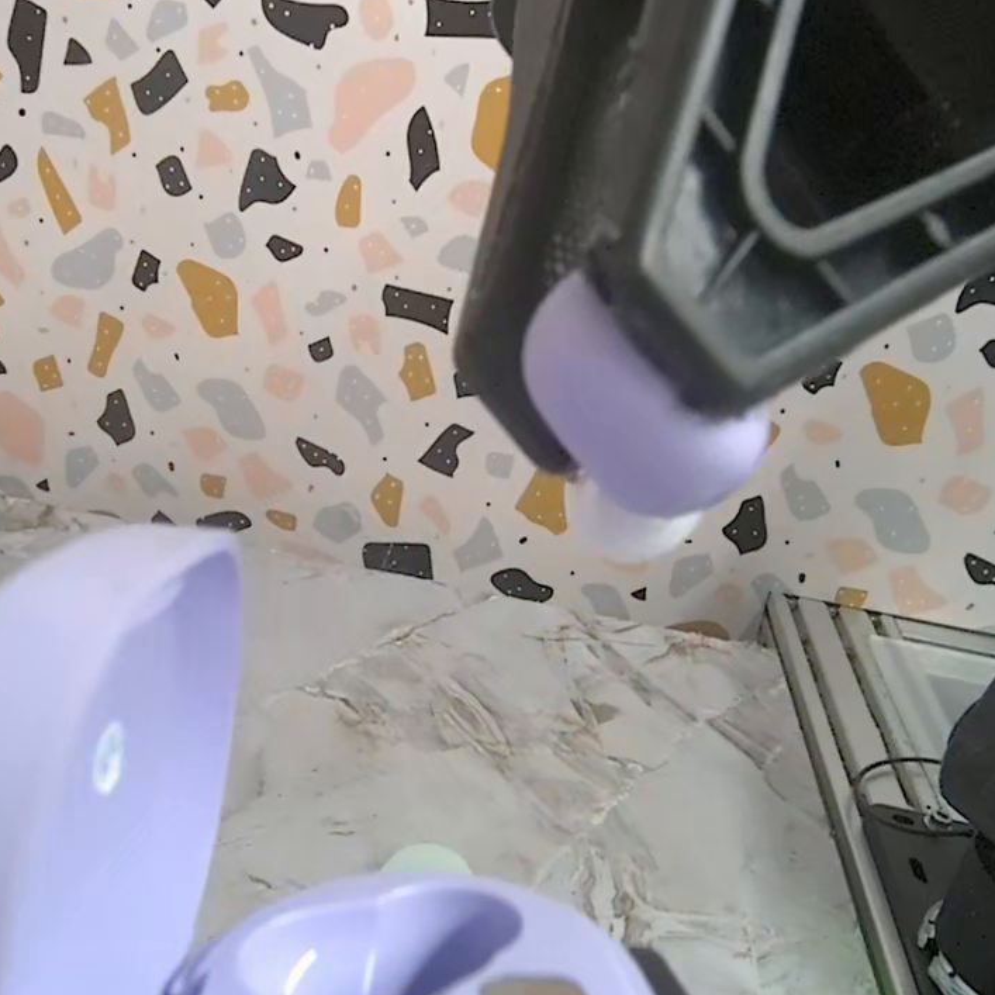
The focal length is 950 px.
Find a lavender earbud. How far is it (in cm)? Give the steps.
Location: (643, 445)
Edge pixels: (521, 360), (720, 503)
Apparent size = √((720 − 521)² + (503 − 360)²) = 245 px
True size ≈ 1.9 cm
Distance from the camera = focal length × true size / apparent size = 950 × 1.9 / 245 = 7.4 cm
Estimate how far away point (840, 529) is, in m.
0.702
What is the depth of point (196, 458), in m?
0.770
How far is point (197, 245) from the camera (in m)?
0.707
